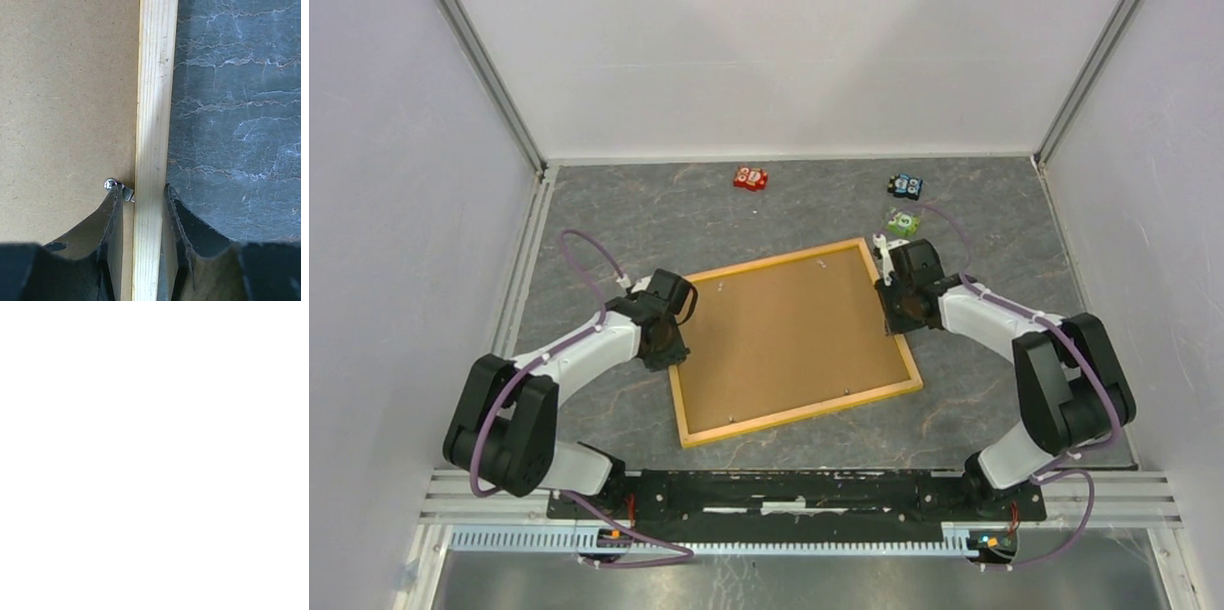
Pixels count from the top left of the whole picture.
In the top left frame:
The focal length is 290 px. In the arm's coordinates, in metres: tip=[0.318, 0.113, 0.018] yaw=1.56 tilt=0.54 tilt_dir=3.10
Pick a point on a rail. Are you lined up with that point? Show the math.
Rail: at (154, 87)
Where the gripper would land: (144, 192)
Offset right in the image ≈ 0.004 m
Offset up in the image ≈ 0.054 m
Image right, in the arm's axes = (cos(yaw), sin(yaw)) = (cos(1.56), sin(1.56)) = (0.011, 1.000)
Image up, in the arm's axes = (-sin(yaw), cos(yaw)) = (-1.000, 0.011)
Move = offset right × image right + offset up × image up = 0.004 × (0.011, 1.000) + 0.054 × (-1.000, 0.011) = (-0.054, 0.005) m
Target = tip + move = (0.318, 0.113) + (-0.054, 0.005) = (0.264, 0.118) m
Distance to move = √((-0.054)² + 0.005²) = 0.054 m
Lined up (within 0.02 m)? 0.054 ≥ 0.02, so no
